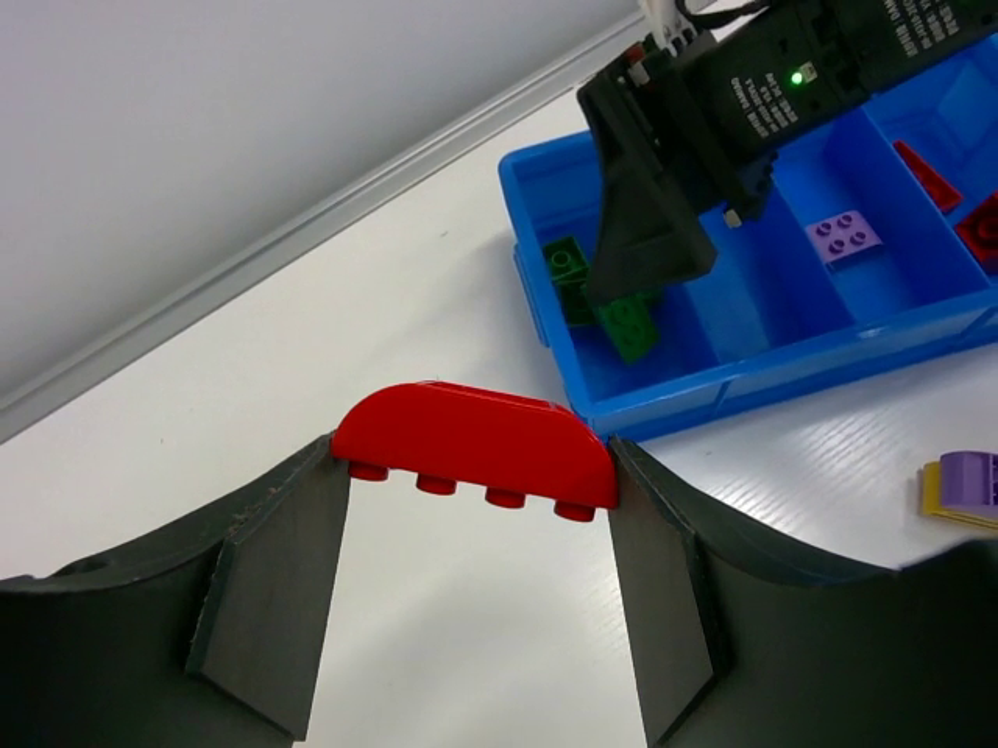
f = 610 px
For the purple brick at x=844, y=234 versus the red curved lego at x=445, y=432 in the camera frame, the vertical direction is up.
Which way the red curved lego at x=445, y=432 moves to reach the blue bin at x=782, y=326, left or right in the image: right.
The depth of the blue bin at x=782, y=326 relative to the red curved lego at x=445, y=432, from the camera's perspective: farther.
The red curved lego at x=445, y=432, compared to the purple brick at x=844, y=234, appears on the left side in the image.
